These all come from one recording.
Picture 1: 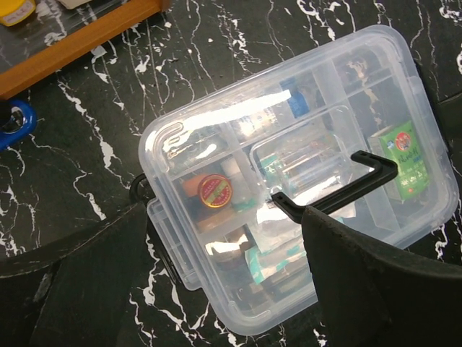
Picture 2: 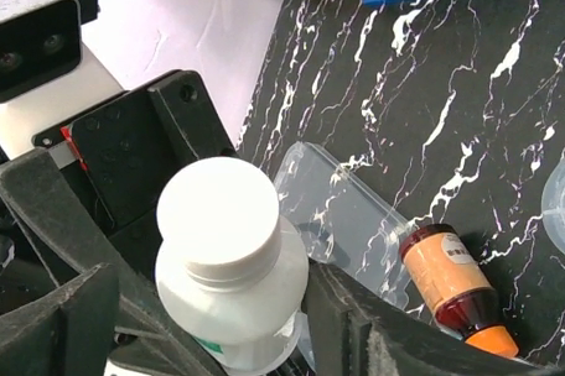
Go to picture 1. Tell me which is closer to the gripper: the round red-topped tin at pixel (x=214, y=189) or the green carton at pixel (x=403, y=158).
round red-topped tin
